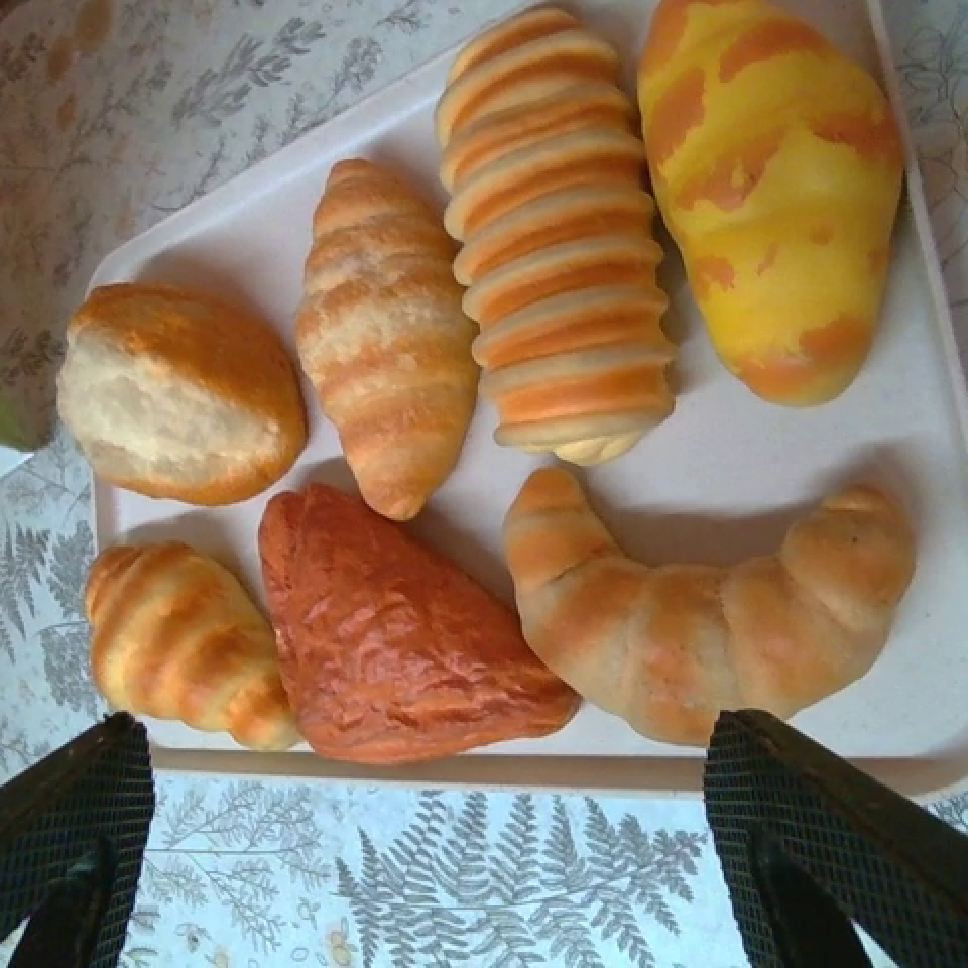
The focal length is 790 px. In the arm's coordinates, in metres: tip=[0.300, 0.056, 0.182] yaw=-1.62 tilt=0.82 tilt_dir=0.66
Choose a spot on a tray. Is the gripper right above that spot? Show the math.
Tray: at (714, 485)
Spot straight below the gripper: (719, 662)
Offset right in the image ≈ -0.009 m
Offset up in the image ≈ 0.051 m
Image right, in the arm's axes = (cos(yaw), sin(yaw)) = (cos(-1.62), sin(-1.62)) = (-0.049, -0.999)
Image up, in the arm's axes = (-sin(yaw), cos(yaw)) = (0.999, -0.049)
Move = offset right * image right + offset up * image up = -0.009 * (-0.049, -0.999) + 0.051 * (0.999, -0.049) = (0.051, 0.006) m
Goal = tip + move = (0.300, 0.056) + (0.051, 0.006) = (0.351, 0.062) m
Distance to move = sqrt(0.051^2 + 0.006^2) = 0.051 m
Lined up (within 0.02 m)? 0.051 >= 0.02, so no
